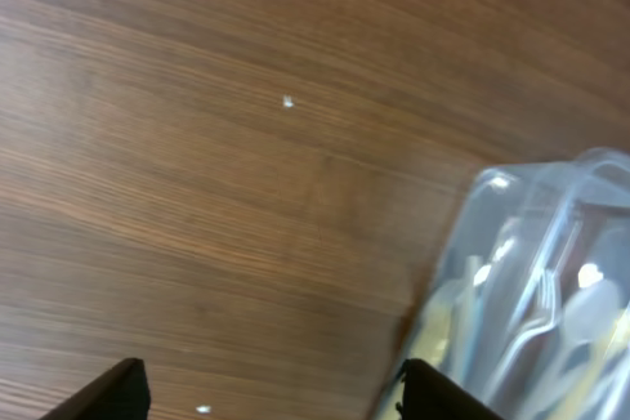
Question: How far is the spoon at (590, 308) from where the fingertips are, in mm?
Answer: Roughly 395 millimetres.

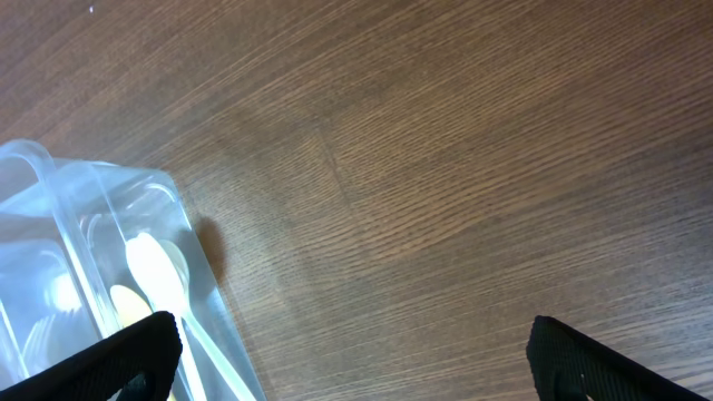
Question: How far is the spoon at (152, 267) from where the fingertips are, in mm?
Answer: Roughly 217 millimetres.

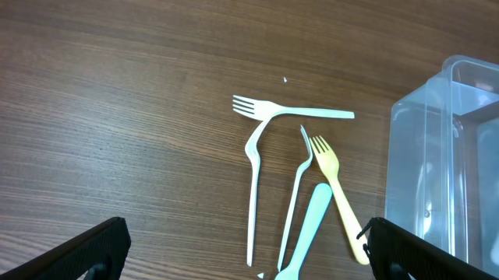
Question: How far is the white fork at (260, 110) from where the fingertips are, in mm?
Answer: Roughly 241 millimetres.

